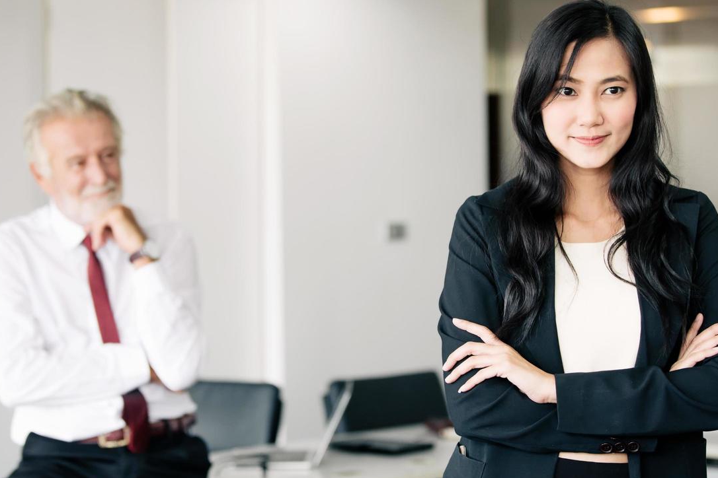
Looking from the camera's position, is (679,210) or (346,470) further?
(346,470)

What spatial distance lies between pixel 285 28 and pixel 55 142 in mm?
2821

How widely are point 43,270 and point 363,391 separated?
1468mm

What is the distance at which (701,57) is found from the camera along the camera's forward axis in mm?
6019

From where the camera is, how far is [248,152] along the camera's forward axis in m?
5.77

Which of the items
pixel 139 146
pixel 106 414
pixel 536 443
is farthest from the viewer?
pixel 139 146

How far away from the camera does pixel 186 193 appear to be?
5.58m

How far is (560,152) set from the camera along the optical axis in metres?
1.91

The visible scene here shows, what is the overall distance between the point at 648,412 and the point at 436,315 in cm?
444

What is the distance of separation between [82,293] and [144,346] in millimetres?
276

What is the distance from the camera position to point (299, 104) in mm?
5740

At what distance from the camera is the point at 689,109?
236 inches

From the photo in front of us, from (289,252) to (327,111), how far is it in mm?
850

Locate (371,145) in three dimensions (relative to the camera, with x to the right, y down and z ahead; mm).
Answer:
(77, -555, 5989)

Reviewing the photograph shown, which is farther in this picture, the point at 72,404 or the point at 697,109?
the point at 697,109

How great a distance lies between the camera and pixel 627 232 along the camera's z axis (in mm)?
1860

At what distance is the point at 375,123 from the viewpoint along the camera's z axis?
6.00 m

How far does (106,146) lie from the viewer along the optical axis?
3.12 metres

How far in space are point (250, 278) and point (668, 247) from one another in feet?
13.5

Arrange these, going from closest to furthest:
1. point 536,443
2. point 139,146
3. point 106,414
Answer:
point 536,443, point 106,414, point 139,146

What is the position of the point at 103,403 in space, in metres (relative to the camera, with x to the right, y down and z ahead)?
(-0.71, 0.46, 2.80)

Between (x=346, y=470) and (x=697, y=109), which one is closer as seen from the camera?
(x=346, y=470)

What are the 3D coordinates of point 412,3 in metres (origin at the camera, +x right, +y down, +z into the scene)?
(0.32, -1.42, 6.10)
